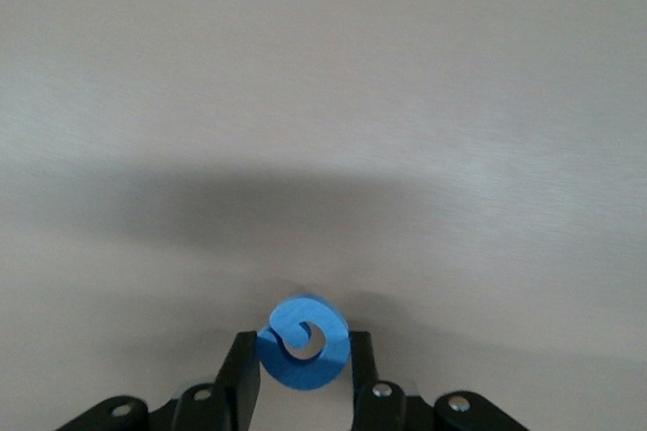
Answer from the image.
> Where along the depth axis is the curled blue letter, counting from the camera (centimetres)?
15.2 cm
> Check whether the width of the curled blue letter is under 7 cm.
Yes
